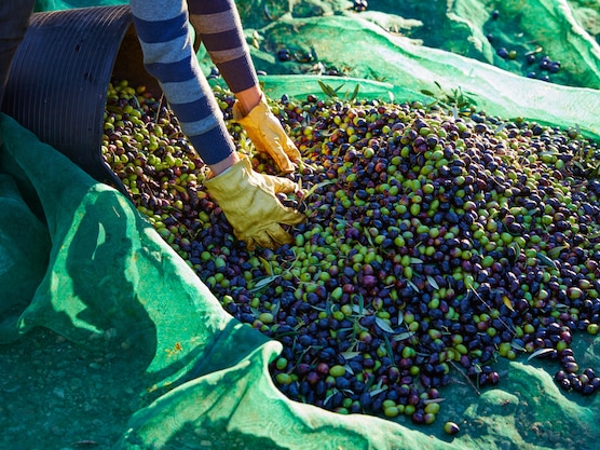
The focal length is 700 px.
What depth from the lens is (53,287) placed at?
221cm

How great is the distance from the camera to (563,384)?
7.55 ft

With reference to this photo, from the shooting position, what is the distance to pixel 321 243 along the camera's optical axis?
267 cm

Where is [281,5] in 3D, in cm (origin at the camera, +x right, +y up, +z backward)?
(-12, 140, -447)

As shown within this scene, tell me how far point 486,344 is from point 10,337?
5.18 feet

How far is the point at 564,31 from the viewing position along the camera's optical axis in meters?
4.48

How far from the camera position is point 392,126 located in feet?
9.62

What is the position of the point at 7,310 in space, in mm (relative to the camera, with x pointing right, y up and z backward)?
(-991, -288, -2351)

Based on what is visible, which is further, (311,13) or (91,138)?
(311,13)

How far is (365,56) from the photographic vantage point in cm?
408

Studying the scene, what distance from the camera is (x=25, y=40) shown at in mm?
2891

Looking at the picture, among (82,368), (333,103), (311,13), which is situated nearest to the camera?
(82,368)

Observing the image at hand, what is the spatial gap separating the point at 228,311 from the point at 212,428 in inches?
24.8

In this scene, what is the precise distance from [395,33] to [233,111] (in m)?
1.87

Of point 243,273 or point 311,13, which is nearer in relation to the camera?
point 243,273

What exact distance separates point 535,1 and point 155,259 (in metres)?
3.55

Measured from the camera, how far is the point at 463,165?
265cm

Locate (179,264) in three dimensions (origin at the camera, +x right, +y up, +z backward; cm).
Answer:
(-38, -13, -222)

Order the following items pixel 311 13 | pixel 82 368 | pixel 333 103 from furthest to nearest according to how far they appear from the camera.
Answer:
pixel 311 13 > pixel 333 103 > pixel 82 368

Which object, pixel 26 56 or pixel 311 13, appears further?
pixel 311 13

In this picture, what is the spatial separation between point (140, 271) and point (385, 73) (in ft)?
7.30

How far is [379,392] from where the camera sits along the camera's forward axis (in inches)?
88.1

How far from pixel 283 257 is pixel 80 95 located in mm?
1007
